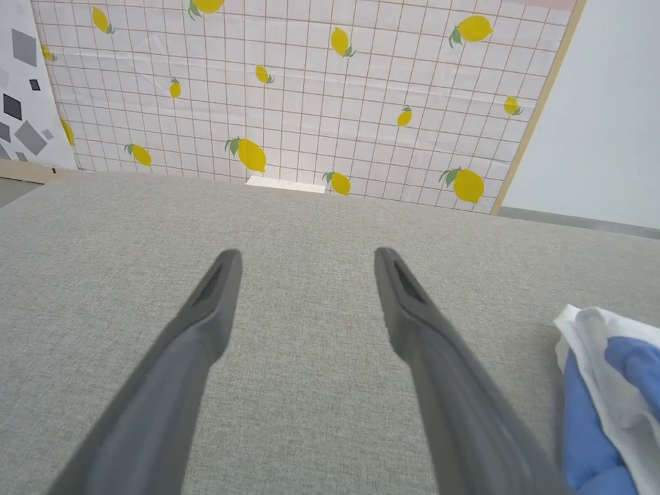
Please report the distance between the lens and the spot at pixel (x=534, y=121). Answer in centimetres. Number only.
83.3
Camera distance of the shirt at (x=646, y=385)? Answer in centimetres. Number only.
18.0
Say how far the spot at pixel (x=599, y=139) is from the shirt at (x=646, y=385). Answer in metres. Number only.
1.073
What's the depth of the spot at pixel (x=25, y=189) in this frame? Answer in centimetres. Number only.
97.3
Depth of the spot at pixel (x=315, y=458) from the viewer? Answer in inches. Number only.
7.1
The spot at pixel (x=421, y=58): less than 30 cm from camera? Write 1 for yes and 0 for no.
0
